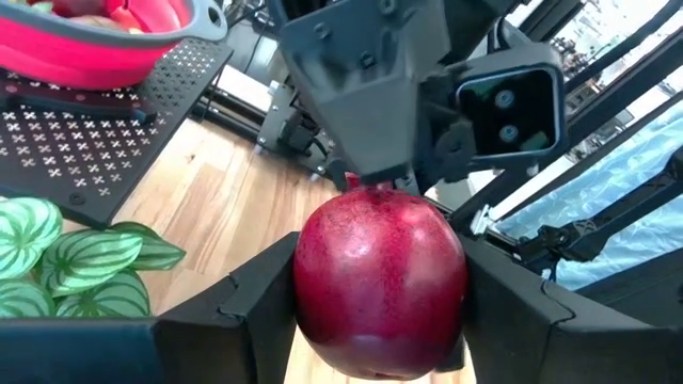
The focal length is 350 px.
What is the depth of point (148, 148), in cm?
29.0
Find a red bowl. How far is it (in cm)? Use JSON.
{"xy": [79, 57], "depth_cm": 24.7}
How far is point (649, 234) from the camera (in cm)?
185.0
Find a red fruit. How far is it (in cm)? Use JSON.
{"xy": [380, 272], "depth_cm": 7.4}
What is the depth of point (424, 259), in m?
0.076
